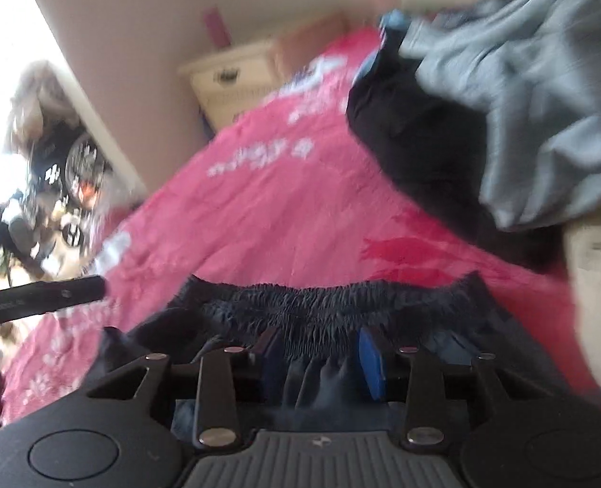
### i need the depth for the point at (245, 43)
1. 202.4 centimetres
2. 406.2 centimetres
3. 100.8 centimetres
3

### what is distance of the point at (315, 339) to the camera
1. 11.5 centimetres
2. 23.5 centimetres
3. 33.6 centimetres
4. 16.5 centimetres
2

### Does the point at (147, 291) sit beyond the 60 centimetres mark from the camera?
1. No
2. Yes
1

### Could you estimate how far the point at (152, 204) is from the camera?
1. 55.5 centimetres
2. 29.2 centimetres
1

